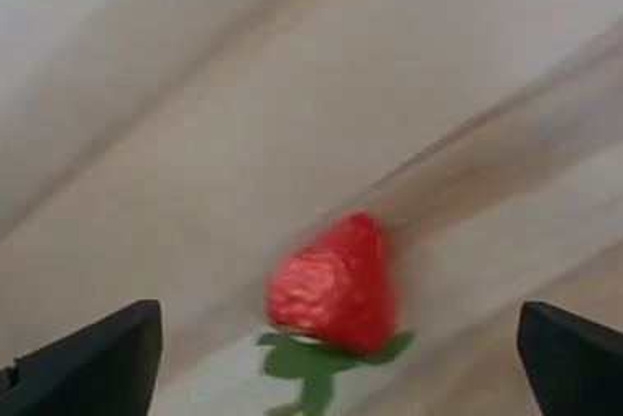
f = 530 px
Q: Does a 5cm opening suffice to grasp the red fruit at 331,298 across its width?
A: Yes
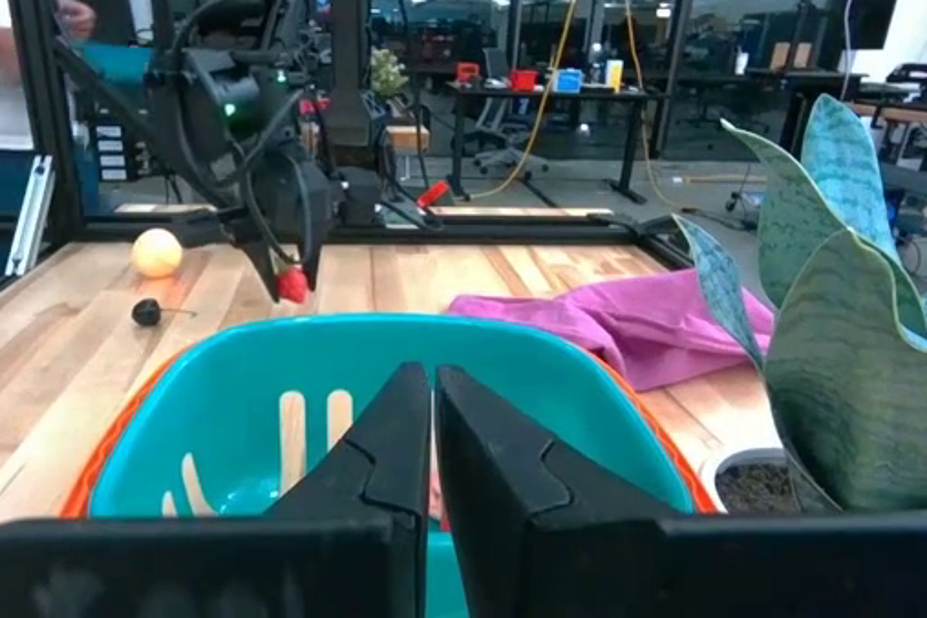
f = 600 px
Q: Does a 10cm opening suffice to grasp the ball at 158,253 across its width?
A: Yes
